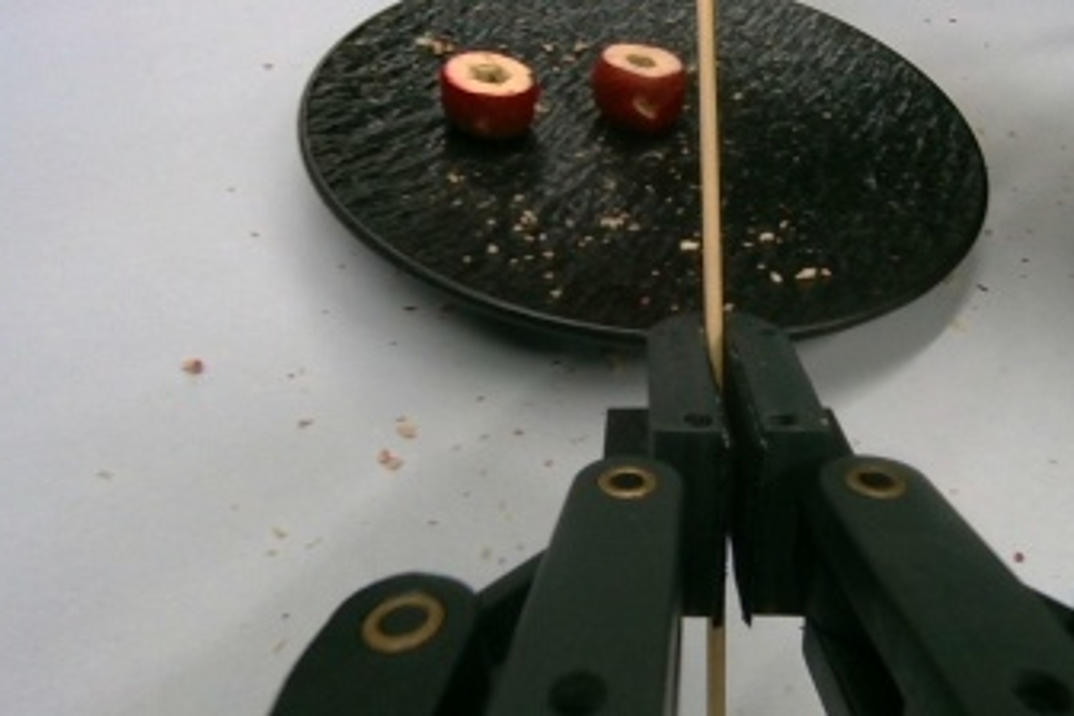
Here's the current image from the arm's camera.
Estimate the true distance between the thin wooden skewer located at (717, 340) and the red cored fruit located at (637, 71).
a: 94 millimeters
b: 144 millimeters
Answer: b
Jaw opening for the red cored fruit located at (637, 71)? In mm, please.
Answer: 29 millimeters
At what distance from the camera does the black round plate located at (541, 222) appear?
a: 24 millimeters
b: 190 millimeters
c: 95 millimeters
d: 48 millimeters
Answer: b
